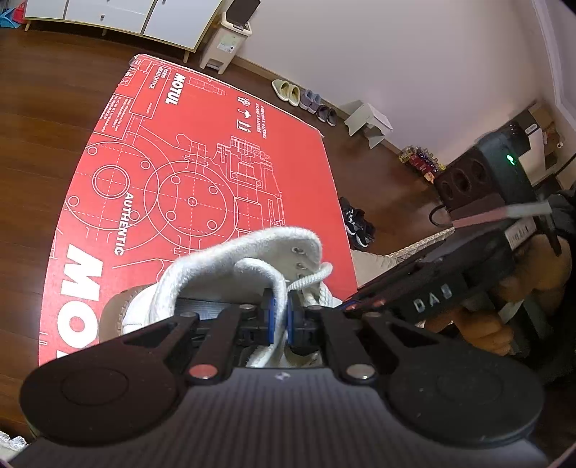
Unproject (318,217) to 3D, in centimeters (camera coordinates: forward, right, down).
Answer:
(40.8, 5.5, -1.6)

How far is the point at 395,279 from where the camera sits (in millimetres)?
181

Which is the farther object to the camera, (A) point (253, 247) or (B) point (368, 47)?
(B) point (368, 47)

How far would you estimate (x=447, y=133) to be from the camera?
261.2cm

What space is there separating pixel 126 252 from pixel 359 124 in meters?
2.44

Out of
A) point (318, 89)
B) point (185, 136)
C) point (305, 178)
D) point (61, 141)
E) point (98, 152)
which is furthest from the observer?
point (318, 89)

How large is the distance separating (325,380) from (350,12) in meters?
2.18

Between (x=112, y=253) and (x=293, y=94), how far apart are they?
2.12 metres

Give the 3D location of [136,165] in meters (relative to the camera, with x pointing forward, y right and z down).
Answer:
(0.260, -0.160, -0.070)

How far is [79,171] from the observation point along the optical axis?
0.21 metres

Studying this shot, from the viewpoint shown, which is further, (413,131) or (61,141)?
(413,131)

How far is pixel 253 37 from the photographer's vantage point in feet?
5.30

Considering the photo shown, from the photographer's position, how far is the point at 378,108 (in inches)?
91.31

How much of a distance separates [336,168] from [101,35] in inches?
76.95

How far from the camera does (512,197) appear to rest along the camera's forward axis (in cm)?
11.5

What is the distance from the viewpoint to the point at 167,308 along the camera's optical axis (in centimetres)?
10.6

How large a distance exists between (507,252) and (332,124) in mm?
2317

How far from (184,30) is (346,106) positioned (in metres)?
1.61

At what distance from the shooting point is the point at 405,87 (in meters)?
2.08

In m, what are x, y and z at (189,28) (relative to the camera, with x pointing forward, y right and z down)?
(1.245, -0.570, -1.232)

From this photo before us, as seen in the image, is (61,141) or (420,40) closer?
(61,141)

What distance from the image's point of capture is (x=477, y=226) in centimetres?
14.9

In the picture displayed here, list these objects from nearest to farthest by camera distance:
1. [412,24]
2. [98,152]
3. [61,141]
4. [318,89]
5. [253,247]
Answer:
[253,247]
[98,152]
[61,141]
[412,24]
[318,89]
